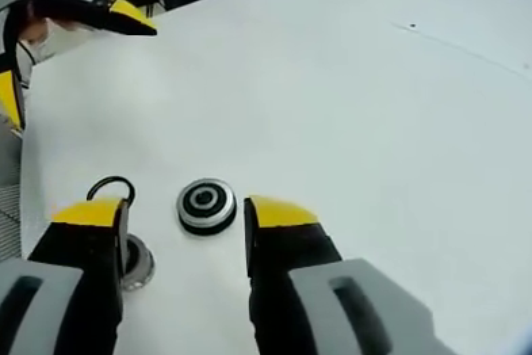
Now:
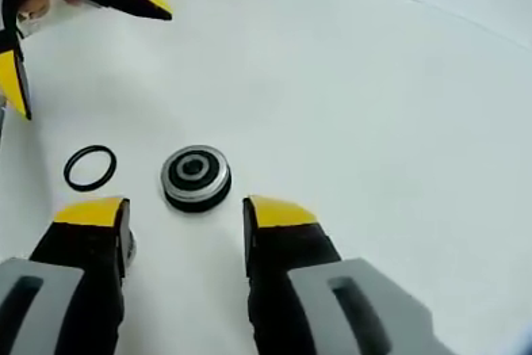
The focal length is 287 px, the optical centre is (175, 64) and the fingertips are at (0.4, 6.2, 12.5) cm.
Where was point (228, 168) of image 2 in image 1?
[234, 199]
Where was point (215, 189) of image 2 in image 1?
[224, 215]
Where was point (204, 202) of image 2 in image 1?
[214, 227]
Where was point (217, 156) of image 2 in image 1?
[224, 188]
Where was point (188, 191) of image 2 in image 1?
[200, 218]
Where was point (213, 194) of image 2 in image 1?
[221, 220]
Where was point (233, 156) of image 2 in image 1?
[239, 181]
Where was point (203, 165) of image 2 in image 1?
[213, 196]
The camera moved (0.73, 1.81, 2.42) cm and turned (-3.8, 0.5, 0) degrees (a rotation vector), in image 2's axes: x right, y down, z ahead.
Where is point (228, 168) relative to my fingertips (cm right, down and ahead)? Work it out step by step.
In image 1: (234, 199)
Lens distortion: too large to triangulate
Depth by eye ≈ 16.3 cm
Right of the camera ≈ 3.1 cm
Down from the camera ≈ 6.3 cm
Offset = (right, down, depth) − fingertips = (3.1, 6.3, 16.3) − (0.4, 6.2, 12.5) = (2.7, 0.1, 3.8) cm
Between the fingers? no
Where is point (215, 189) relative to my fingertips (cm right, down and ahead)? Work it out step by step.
In image 1: (224, 215)
Lens distortion: too large to triangulate
Depth by eye ≈ 15.3 cm
Right of the camera ≈ 2.3 cm
Down from the camera ≈ 7.1 cm
Offset = (right, down, depth) − fingertips = (2.3, 7.1, 15.3) − (0.4, 6.2, 12.5) = (1.9, 0.9, 2.8) cm
Between the fingers? no
